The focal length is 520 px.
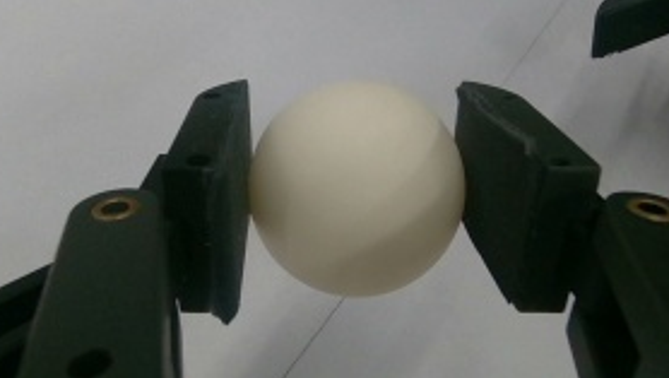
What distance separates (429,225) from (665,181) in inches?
7.46

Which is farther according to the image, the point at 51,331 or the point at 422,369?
the point at 422,369

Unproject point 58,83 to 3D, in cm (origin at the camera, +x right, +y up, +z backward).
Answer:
(-10.1, 3.9, -18.6)

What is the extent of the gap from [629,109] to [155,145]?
21.0 centimetres

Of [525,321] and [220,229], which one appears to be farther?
[525,321]

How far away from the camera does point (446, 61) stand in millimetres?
235

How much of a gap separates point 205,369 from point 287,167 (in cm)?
9.3

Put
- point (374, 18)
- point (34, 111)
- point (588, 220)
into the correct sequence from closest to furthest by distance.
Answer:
point (588, 220), point (34, 111), point (374, 18)

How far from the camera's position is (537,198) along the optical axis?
7.1cm

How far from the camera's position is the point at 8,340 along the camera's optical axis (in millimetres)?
65

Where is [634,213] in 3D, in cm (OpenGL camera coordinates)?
(4.0, -0.3, -7.1)

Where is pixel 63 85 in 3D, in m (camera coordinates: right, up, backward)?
(-0.099, 0.038, -0.186)

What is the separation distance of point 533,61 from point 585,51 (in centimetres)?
3.3

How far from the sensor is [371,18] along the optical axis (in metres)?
0.239

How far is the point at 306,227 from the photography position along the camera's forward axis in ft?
0.269

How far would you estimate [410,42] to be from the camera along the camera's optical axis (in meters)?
0.236

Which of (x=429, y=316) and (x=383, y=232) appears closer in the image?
(x=383, y=232)

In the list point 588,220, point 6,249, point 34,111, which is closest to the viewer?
point 588,220

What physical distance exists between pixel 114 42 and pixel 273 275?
11.3 cm

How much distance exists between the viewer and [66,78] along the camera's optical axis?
18.8 cm

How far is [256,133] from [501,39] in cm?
13.3

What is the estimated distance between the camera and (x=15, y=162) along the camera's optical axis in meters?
0.168

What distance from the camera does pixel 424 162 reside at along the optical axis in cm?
8.3
